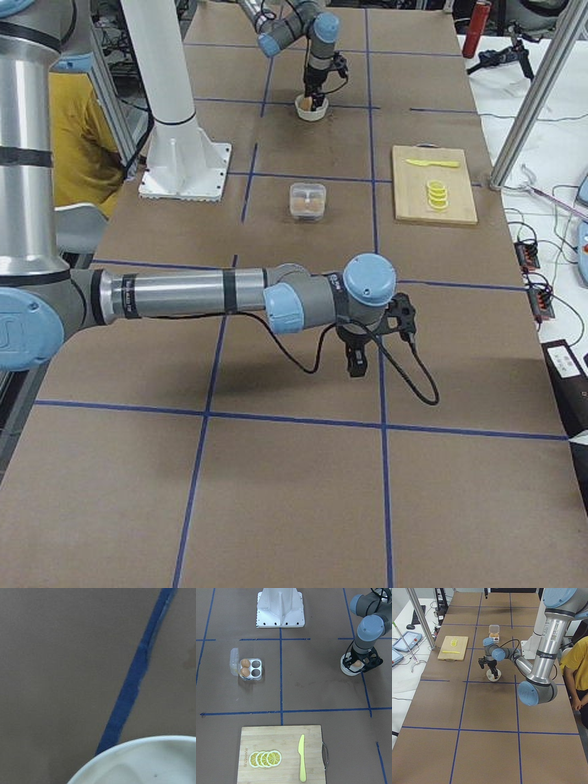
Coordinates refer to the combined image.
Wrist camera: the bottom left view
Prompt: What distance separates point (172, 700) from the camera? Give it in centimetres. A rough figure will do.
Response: The camera is separated from point (172, 700) by 17 cm.

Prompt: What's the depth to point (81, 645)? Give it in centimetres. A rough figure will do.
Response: Looking through the camera, point (81, 645) is about 18 cm away.

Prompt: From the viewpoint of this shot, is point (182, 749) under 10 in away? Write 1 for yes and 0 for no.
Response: 1

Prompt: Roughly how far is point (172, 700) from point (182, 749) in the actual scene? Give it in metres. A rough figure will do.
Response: From point (172, 700) to point (182, 749) it is 0.03 m.

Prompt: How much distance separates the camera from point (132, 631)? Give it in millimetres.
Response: Point (132, 631) has a depth from the camera of 175 mm.

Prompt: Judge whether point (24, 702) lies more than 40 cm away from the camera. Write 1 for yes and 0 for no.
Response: 0

